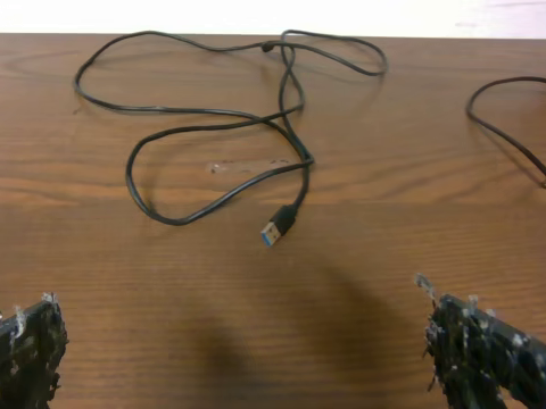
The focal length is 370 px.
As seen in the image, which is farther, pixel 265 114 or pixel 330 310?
pixel 265 114

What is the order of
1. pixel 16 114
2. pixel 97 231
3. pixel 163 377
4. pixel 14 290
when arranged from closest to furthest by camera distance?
1. pixel 163 377
2. pixel 14 290
3. pixel 97 231
4. pixel 16 114

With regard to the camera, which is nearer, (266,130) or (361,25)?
(266,130)

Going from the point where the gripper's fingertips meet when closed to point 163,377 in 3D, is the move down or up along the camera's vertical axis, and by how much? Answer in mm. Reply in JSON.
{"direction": "down", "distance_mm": 57}

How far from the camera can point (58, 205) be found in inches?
10.57

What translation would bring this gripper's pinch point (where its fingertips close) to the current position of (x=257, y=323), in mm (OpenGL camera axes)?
(0, -36, -124)

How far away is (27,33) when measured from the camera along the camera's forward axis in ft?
1.60

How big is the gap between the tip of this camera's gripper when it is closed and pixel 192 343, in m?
0.12

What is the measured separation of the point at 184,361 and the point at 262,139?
21.6 cm

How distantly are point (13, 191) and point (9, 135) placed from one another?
0.09 meters

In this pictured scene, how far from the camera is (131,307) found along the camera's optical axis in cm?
21.6

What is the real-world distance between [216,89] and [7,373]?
1.247 ft

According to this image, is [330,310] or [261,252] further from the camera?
[261,252]

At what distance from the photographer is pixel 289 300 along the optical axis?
0.23m

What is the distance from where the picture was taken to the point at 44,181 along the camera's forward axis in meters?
0.28

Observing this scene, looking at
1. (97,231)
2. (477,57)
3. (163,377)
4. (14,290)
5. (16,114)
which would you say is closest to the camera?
(163,377)

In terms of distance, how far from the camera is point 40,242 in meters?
0.24

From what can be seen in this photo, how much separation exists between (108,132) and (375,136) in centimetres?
25.8

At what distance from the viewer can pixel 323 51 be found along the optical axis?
0.50 meters

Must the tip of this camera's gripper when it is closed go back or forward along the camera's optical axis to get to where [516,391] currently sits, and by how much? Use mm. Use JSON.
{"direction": "back", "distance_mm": 27}

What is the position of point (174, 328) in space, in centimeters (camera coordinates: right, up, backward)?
(-5.7, -7.2, -21.0)

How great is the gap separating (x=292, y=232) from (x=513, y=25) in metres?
0.53

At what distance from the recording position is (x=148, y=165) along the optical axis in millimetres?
310

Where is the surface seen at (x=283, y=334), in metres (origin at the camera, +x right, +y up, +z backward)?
(0.006, -0.075, -0.215)

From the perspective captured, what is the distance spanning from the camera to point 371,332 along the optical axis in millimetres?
222

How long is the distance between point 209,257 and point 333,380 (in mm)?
106

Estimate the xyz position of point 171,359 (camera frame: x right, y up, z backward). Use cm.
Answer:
(-5.6, -8.5, -19.7)
